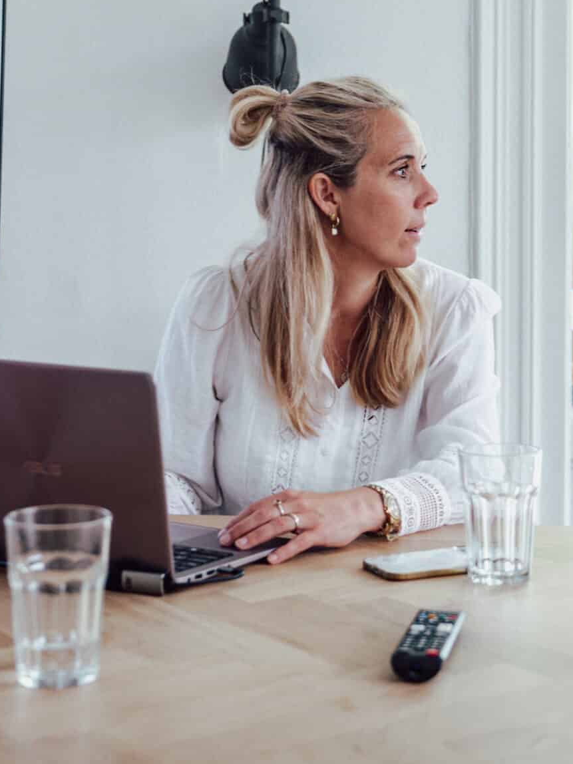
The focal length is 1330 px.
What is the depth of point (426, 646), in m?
1.116
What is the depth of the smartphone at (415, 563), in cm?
138.9
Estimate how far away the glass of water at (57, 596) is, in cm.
108.1
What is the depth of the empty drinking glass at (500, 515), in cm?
133.9
